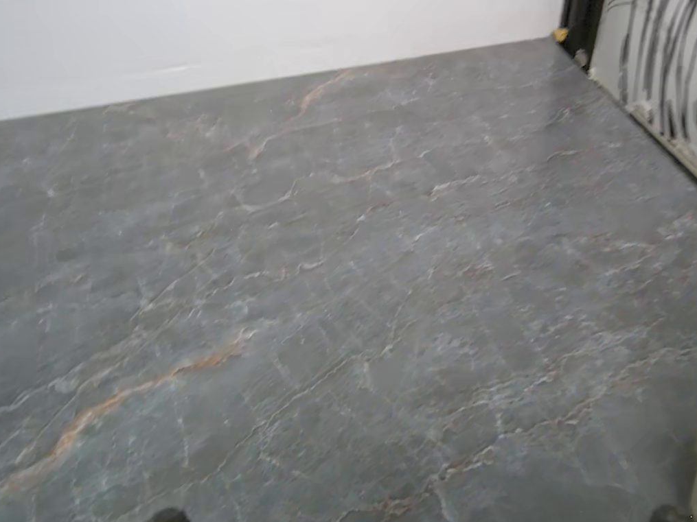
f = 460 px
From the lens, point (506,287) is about 0.228 m away.
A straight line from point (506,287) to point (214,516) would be 0.159 m long.
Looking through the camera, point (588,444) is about 0.170 m away.
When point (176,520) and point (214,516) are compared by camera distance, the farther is point (214,516).
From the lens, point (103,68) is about 0.447 m away.
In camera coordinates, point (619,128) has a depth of 0.301 m.
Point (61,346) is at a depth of 0.252 m.
